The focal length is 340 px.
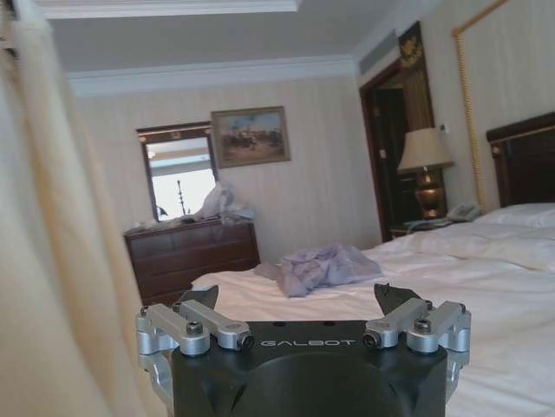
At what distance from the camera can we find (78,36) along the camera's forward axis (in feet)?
8.716

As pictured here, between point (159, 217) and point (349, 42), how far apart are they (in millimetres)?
2712

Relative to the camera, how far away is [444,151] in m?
2.631

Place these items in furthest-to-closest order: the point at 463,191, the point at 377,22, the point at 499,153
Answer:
the point at 377,22 → the point at 463,191 → the point at 499,153

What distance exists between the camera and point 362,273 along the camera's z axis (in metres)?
1.276

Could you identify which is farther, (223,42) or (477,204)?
(223,42)

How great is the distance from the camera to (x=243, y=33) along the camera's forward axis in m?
3.078

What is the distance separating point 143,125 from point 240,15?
1458 mm

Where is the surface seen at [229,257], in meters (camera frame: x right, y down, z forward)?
(-0.462, 0.411, 3.182)

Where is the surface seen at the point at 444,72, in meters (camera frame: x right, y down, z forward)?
(1.317, -1.120, 2.703)

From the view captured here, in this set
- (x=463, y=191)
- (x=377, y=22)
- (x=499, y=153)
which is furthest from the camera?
(x=377, y=22)

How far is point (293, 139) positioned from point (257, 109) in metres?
0.505

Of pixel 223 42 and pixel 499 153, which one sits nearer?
pixel 499 153

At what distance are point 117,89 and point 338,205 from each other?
2634 mm

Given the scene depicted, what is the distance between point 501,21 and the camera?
7.142 ft

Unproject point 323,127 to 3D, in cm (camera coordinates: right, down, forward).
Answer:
(51.3, -98.4, 391.5)

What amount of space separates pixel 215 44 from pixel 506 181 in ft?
8.800

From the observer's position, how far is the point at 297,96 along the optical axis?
12.611 ft

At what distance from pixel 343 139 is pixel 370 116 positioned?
39.4cm

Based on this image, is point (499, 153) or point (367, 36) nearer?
point (499, 153)

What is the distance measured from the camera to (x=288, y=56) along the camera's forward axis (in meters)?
3.703

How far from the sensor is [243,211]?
320.1cm

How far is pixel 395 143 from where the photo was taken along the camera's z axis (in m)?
3.889
